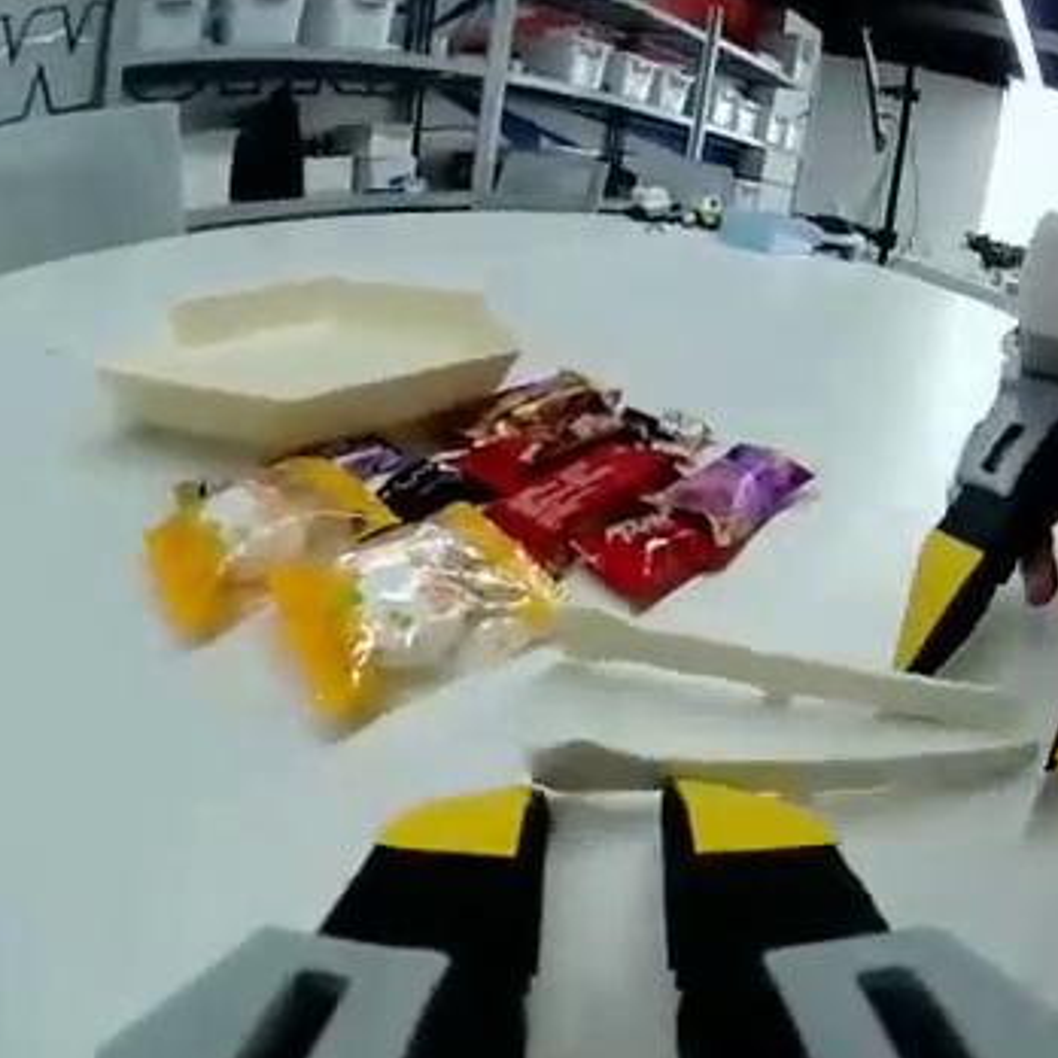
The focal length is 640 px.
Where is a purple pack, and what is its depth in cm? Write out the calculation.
Pixel: (734, 494)
Opposite edges: (710, 457), (765, 522)
Span in the image = sqrt((765 - 710)**2 + (522 - 457)**2) = 85 px
True span ~ 3.3 cm
Depth = focal length * true span / span in the image = 640 * 3.3 / 85 = 24.8 cm
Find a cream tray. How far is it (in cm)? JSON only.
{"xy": [314, 354], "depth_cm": 33.1}
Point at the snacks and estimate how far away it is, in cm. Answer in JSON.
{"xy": [475, 521], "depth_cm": 19.1}
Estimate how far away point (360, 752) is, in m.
0.127
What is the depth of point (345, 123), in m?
2.245
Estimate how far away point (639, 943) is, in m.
0.098
